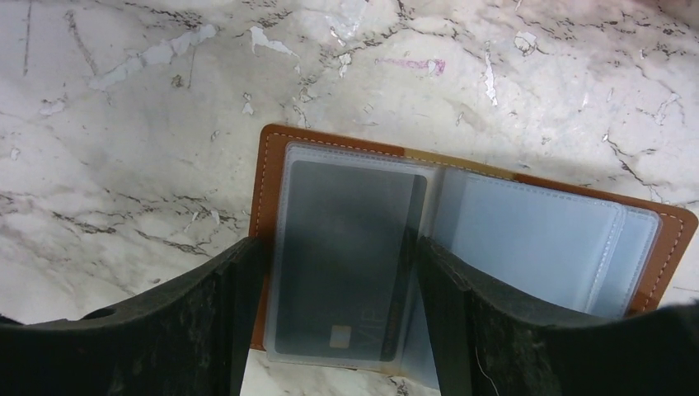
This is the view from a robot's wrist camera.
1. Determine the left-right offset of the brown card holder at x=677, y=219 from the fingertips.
Right by 0.14 metres.
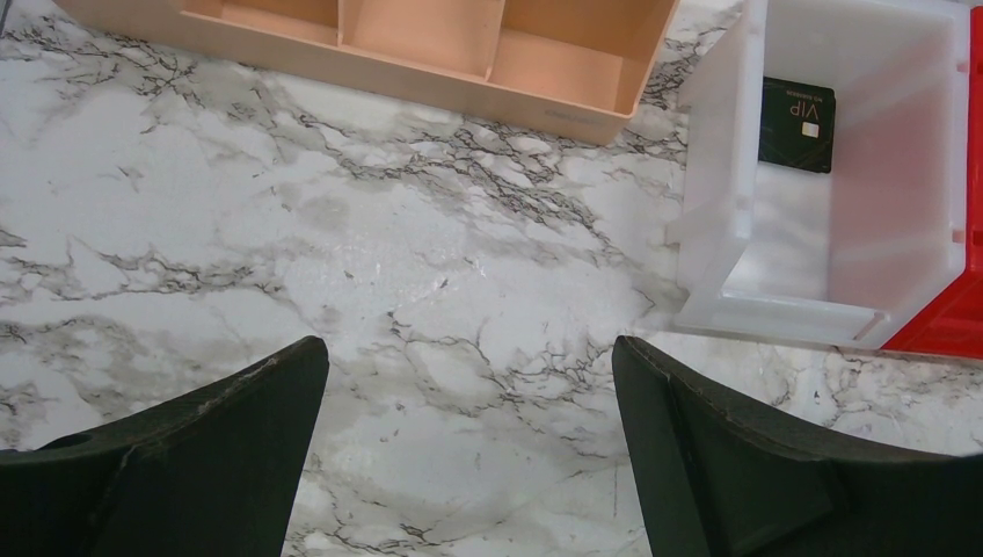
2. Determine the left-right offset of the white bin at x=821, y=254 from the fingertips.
Right by 0.21 metres.
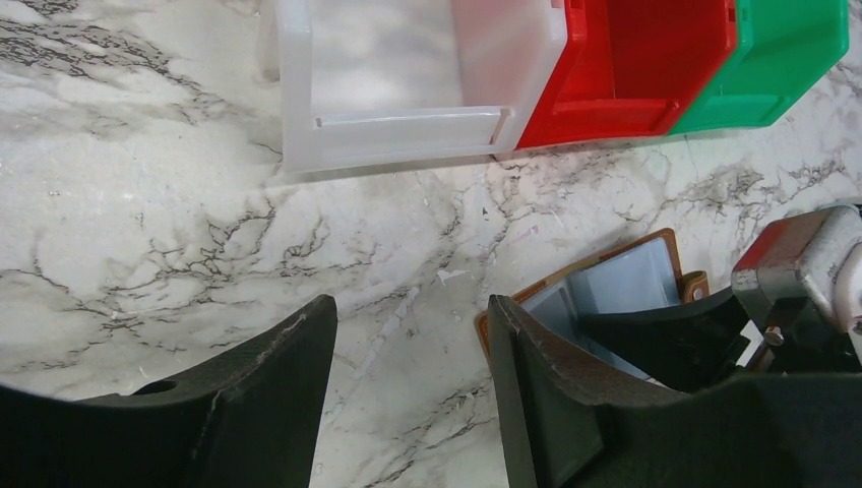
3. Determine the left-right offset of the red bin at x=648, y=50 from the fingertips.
Right by 0.14 metres.
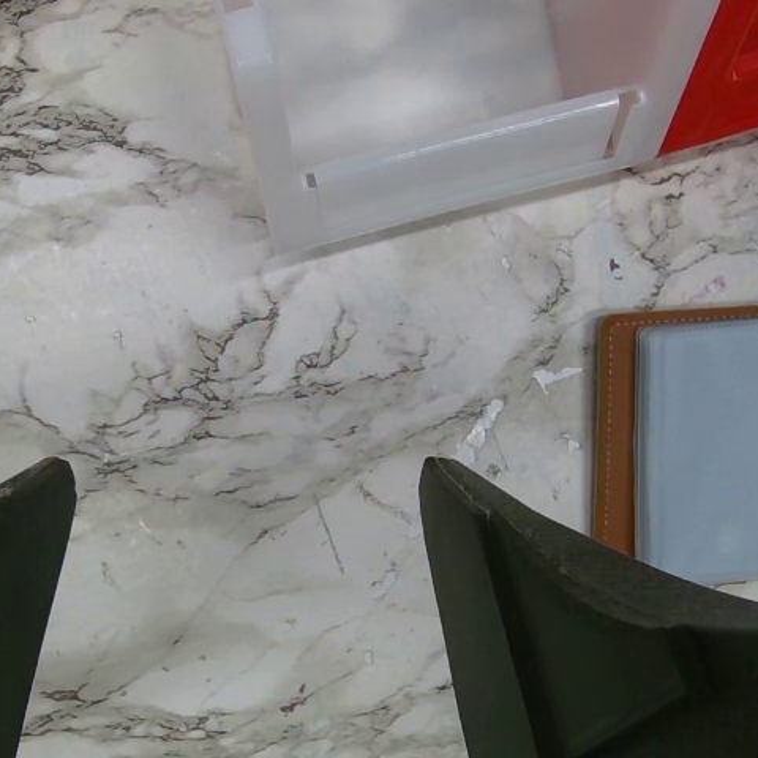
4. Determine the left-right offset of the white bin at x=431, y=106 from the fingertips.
Right by 0.06 metres.
